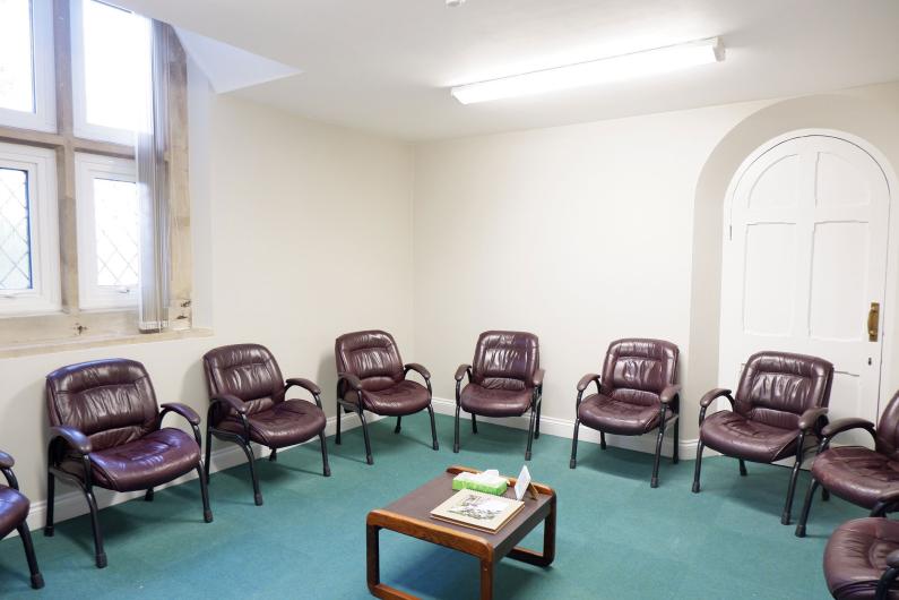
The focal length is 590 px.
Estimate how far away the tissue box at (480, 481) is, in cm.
281.4
